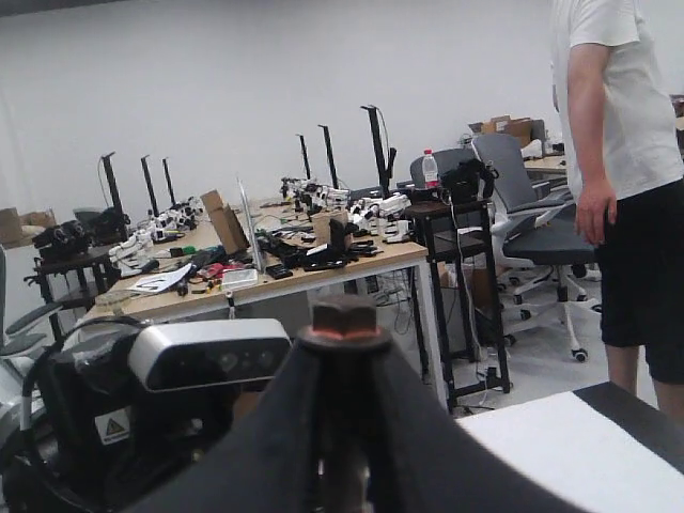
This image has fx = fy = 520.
**The spot at pixel (400, 87) or the spot at pixel (440, 270): which one is nearer the camera?**
the spot at pixel (440, 270)

**Compare the depth of the spot at pixel (479, 129) and the spot at pixel (152, 236); which is closer to the camera?**
the spot at pixel (152, 236)

**What's the camera's distance to the spot at pixel (246, 109)?**
approximately 4.43 m

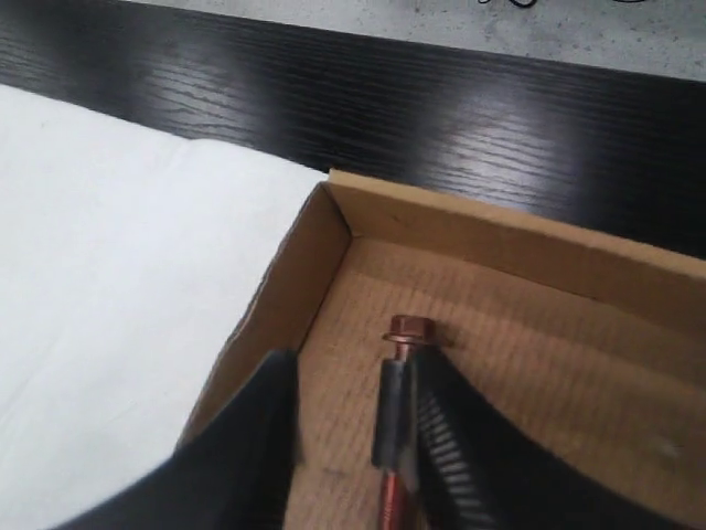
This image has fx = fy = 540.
**The spot at pixel (276, 349) or the spot at pixel (170, 338): which one is nearer the camera?**
the spot at pixel (276, 349)

**Compare the depth of the spot at pixel (157, 293) and the spot at pixel (428, 357); which is closer to the camera?**
the spot at pixel (428, 357)

**What's the camera's distance to the spot at pixel (555, 434)?**
approximately 0.18 m

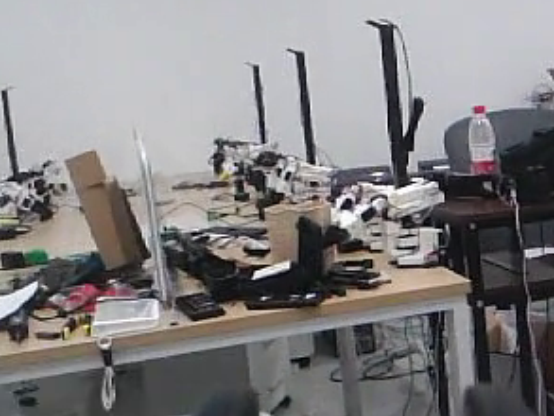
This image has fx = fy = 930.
**The spot at pixel (333, 86) or the spot at pixel (95, 290): which one is nearer the camera?**
the spot at pixel (95, 290)

**Compare the depth of the spot at pixel (539, 384) and the spot at pixel (456, 89); which is closer to the camera?**
the spot at pixel (539, 384)

**What's the camera's distance to the spot at pixel (318, 59)?**
approximately 4.57 m

